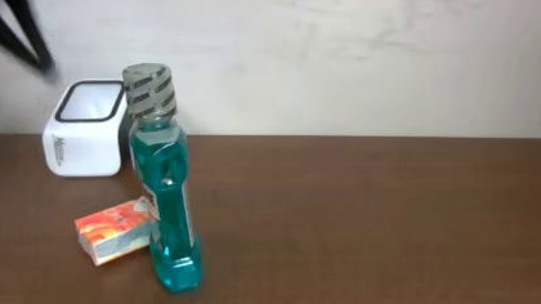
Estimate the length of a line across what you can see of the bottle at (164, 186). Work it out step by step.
True size ≈ 17.8 cm
Edge pixels: (147, 63), (179, 291)
Size in pixels = √((179 - 147)² + (291 - 63)²) = 230 px
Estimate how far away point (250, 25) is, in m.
0.557
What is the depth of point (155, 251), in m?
0.337
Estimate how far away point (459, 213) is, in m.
0.445
